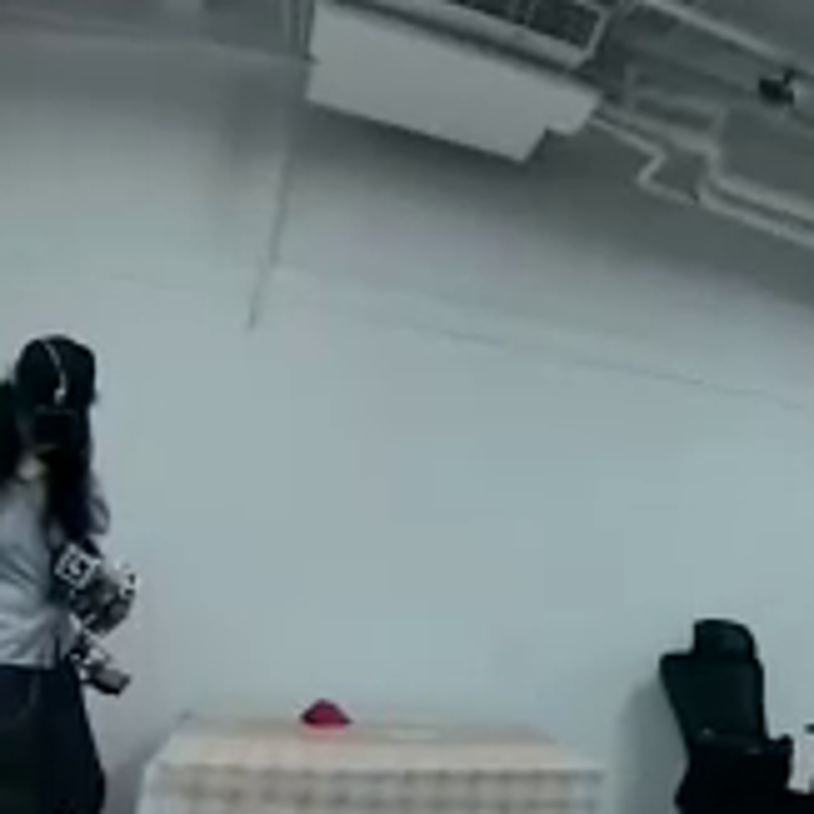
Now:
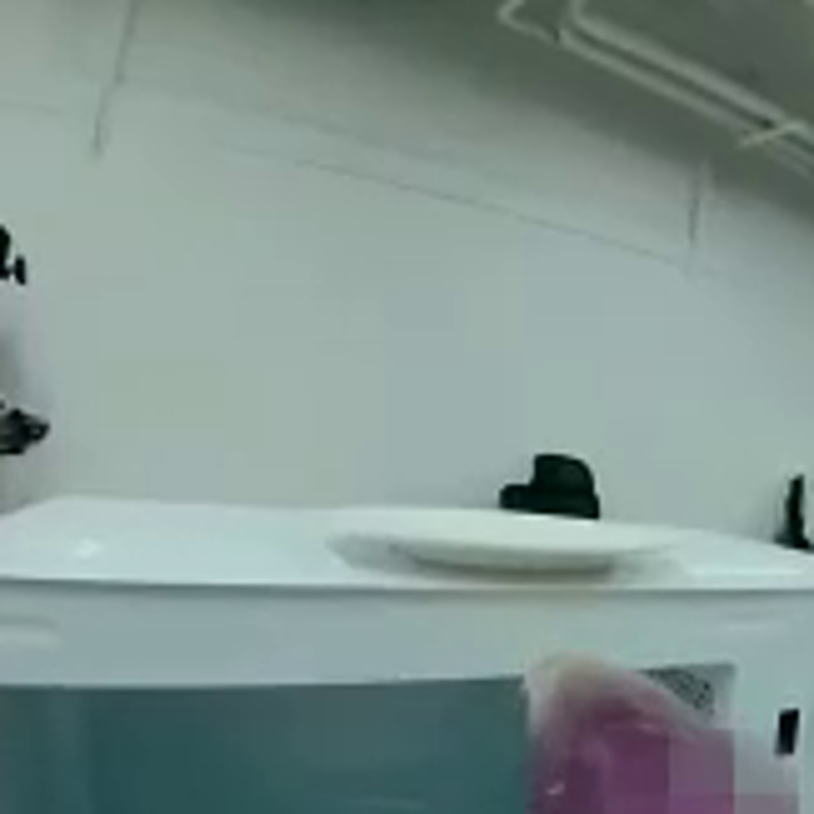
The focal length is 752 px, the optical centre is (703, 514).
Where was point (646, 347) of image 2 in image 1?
[806, 503]
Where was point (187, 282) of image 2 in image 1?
[342, 454]
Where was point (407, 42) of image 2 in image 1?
[552, 215]
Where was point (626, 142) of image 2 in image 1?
[773, 297]
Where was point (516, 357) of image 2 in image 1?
[673, 520]
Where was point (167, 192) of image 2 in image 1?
[322, 366]
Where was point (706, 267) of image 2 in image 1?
out of view
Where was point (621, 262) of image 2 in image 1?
[776, 418]
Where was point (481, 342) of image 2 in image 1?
[637, 507]
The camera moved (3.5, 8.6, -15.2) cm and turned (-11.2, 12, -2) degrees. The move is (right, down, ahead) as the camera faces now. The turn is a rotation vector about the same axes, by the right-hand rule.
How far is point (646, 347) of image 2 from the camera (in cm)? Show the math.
Match in image 1: (806, 503)
Lens distortion: small
Corrected for the turn = (806, 503) rotated by (11.2, -12, 2) degrees = (651, 355)
Parallax in y = 355 − 347 = 8 px, too small to triangulate
Depth by eye ≈ 364.7 cm
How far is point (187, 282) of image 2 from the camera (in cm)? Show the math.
Match in image 1: (342, 454)
Lens distortion: too large to triangulate
Depth by eye ≈ 230.8 cm
